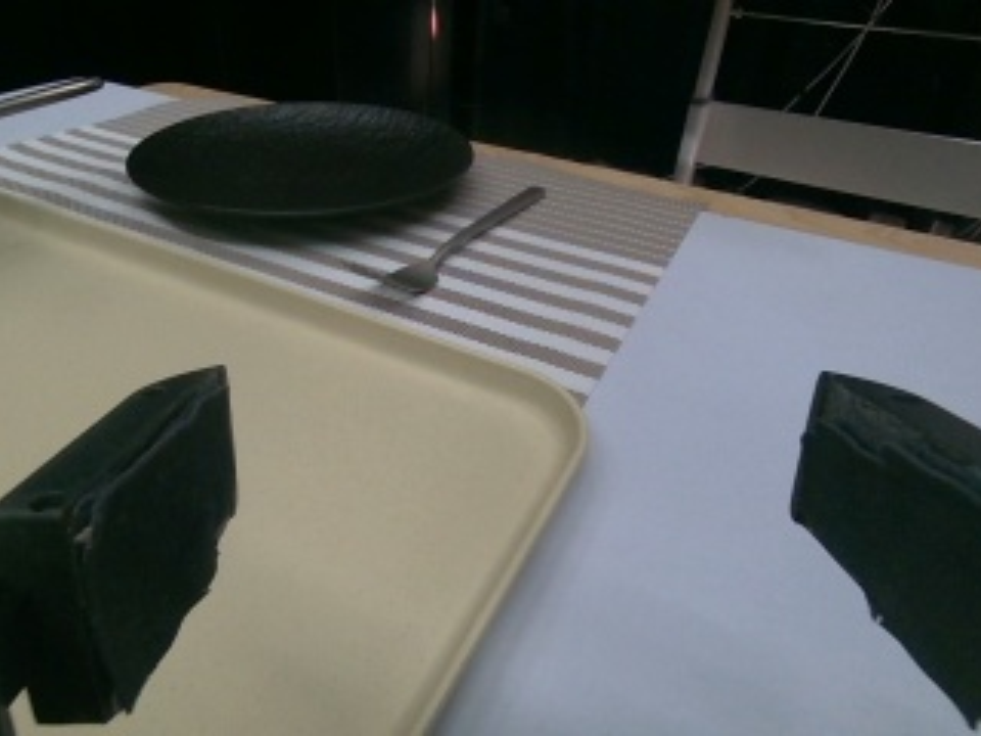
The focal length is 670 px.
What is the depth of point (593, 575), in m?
0.191
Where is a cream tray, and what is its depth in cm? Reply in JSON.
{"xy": [105, 335], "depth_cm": 27.6}
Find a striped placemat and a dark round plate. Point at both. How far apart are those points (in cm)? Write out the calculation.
Striped placemat: pixel (565, 289), depth ≈ 32.5 cm
Dark round plate: pixel (298, 151), depth ≈ 45.0 cm
Offset in the image plane ≈ 19.1 cm
Depth offset = 45.0 − 32.5 = 12.5 cm
Straight-line distance = √(offset in the image plane² + depth offset²) = √(19.1² + 12.5²) = 22.8 cm
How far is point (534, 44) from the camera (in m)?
1.843
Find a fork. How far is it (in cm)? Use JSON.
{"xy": [464, 237], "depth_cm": 36.0}
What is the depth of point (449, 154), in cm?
42.0
